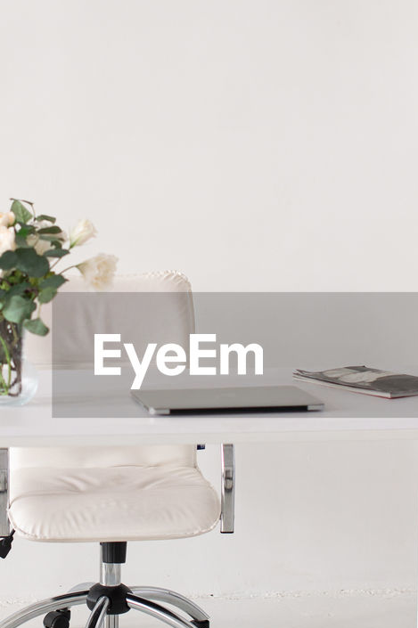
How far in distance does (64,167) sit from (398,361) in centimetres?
117

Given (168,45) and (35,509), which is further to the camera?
(168,45)

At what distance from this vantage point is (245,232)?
3443 millimetres

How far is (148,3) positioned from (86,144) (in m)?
0.44

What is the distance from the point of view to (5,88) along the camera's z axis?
10.8 ft

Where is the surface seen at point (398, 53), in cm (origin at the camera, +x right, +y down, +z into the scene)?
(56, -77, 345)

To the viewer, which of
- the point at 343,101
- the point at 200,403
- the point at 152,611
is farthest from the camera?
the point at 343,101

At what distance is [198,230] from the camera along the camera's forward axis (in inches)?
135

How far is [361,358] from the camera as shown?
11.6ft

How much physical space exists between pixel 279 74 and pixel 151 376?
1108mm

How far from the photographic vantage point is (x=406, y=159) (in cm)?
349

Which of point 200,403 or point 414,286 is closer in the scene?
point 200,403

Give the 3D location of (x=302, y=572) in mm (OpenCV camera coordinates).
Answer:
(291, 803, 3565)

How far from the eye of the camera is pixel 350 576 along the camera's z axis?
11.8 feet

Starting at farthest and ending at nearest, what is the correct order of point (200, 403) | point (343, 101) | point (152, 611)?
point (343, 101)
point (152, 611)
point (200, 403)

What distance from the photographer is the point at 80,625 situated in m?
3.28

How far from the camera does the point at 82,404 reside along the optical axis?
2.45 m

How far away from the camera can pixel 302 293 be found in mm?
3482

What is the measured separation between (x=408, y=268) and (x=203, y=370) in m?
0.94

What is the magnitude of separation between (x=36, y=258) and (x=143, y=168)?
119 cm

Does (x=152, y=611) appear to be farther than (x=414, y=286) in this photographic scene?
No

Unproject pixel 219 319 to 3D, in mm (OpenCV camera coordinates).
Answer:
(32, 16, 3449)

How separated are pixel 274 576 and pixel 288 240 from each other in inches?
40.9
